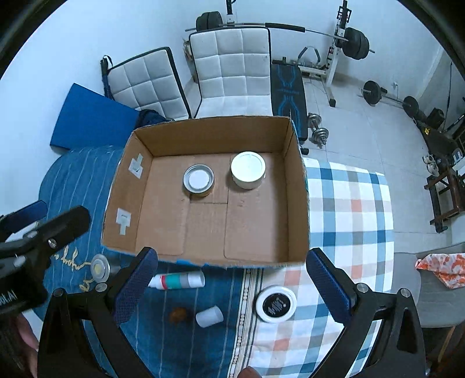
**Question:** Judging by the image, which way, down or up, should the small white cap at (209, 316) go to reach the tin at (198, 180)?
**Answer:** up

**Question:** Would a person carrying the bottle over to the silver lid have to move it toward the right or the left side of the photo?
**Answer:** left

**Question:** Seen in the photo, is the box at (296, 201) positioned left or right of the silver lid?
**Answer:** right

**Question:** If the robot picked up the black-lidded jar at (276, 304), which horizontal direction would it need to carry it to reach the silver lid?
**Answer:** left

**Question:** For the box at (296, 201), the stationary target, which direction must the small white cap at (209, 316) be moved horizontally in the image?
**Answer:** right

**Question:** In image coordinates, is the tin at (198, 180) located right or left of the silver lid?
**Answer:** right

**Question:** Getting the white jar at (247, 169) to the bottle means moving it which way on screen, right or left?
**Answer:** left

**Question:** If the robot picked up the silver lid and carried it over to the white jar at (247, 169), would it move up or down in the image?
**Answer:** up

